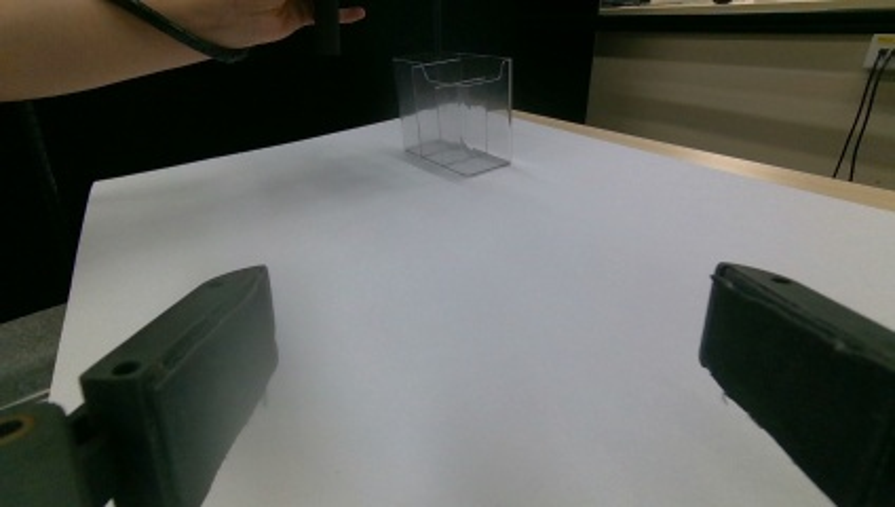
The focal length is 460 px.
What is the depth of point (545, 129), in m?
0.545
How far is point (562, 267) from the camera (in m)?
0.291
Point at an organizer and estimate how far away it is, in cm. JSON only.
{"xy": [454, 104], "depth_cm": 41.0}
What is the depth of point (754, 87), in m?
1.207
